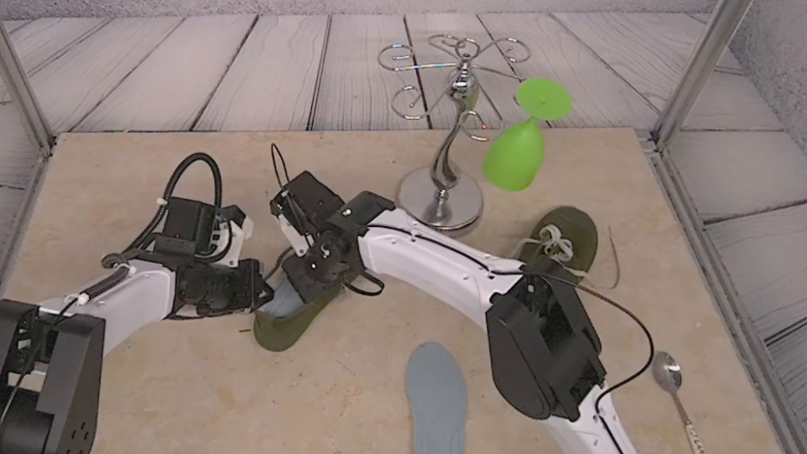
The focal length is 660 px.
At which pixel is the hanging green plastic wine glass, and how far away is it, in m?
(513, 155), 0.966 m
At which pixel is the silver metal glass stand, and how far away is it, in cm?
(452, 75), 92.4 cm
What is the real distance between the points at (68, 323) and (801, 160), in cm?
98.0
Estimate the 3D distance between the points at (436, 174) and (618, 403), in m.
0.417
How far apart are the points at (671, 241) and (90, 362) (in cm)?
95.9
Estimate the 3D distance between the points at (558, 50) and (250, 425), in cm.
79.4
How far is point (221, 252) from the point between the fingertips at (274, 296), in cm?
13.6
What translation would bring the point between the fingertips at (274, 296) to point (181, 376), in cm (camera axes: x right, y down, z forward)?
-13.3, 11.2, -1.4
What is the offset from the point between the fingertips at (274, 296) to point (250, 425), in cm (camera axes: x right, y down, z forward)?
-2.9, 16.4, -6.3
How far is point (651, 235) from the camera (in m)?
1.086
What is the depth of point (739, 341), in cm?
98.1
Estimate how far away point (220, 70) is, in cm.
116.3
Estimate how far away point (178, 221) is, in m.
0.787
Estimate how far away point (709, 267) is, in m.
1.076
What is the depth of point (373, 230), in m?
0.709
